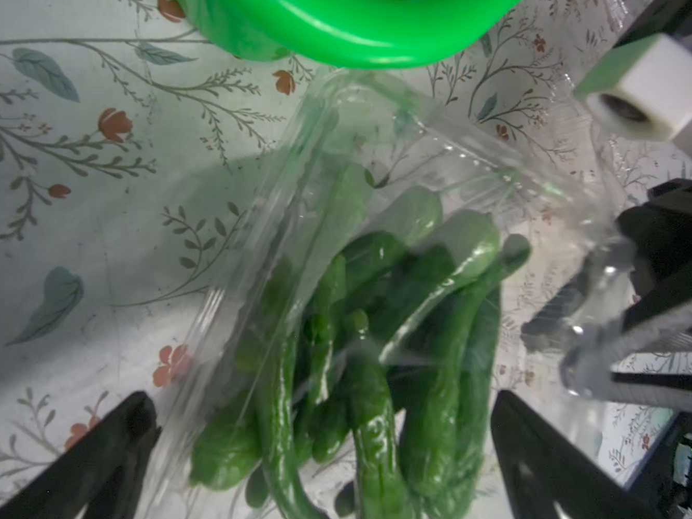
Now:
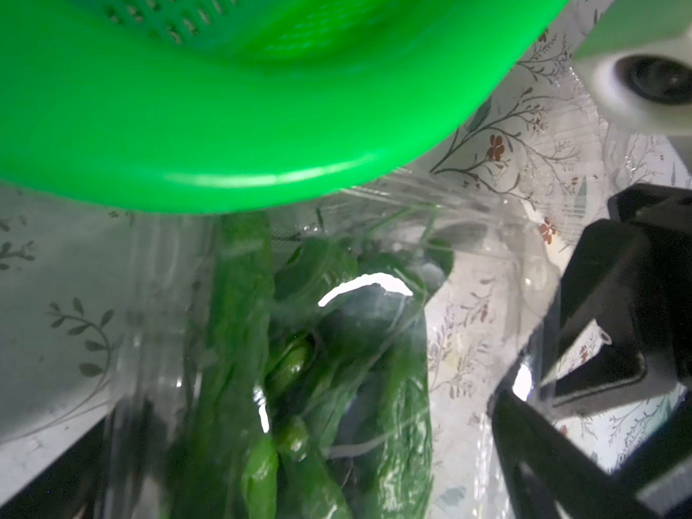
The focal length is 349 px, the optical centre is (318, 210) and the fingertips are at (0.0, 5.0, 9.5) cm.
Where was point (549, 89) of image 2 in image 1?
[547, 91]
